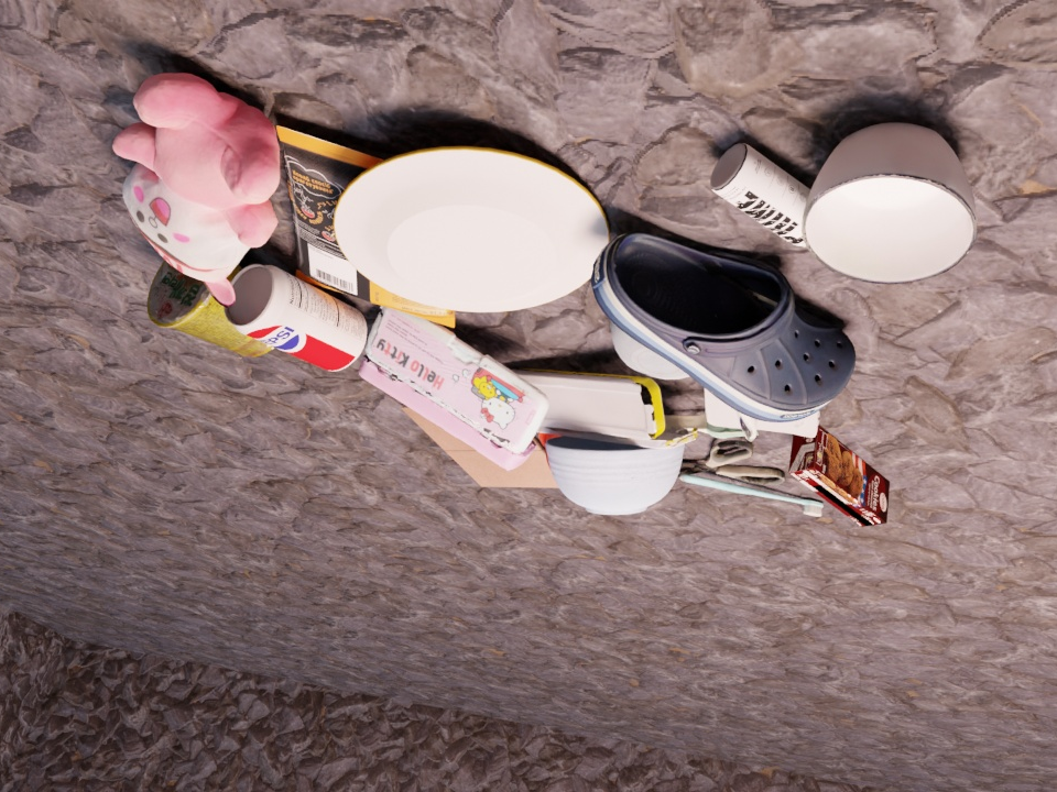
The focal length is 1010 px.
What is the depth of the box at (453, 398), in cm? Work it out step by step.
Edge pixels: (369, 330), (536, 437)
True size across the line of sight ≈ 20.5 cm
Size in pixels = √((536 − 369)² + (437 − 330)²) = 198 px
Distance from the camera = focal length × true size ÷ size in pixels = 1010 × 20.5 ÷ 198 = 104.6 cm
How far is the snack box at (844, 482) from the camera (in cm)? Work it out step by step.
Edge pixels: (792, 442), (887, 511)
True size across the line of sight ≈ 12.8 cm
Size in pixels = √((887 − 792)² + (511 − 442)²) = 117 px
Distance from the camera = focal length × true size ÷ size in pixels = 1010 × 12.8 ÷ 117 = 110.5 cm
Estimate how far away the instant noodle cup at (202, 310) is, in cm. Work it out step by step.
Edge pixels: (150, 285), (270, 351)
True size across the line of sight ≈ 13.7 cm
Size in pixels = √((270 − 150)² + (351 − 285)²) = 137 px
Distance from the camera = focal length × true size ÷ size in pixels = 1010 × 13.7 ÷ 137 = 101.0 cm
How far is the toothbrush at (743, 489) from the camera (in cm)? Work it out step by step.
Edge pixels: (680, 474), (822, 510)
True size across the line of sight ≈ 17.4 cm
Size in pixels = √((822 − 680)² + (510 − 474)²) = 146 px
Distance from the camera = focal length × true size ÷ size in pixels = 1010 × 17.4 ÷ 146 = 120.4 cm
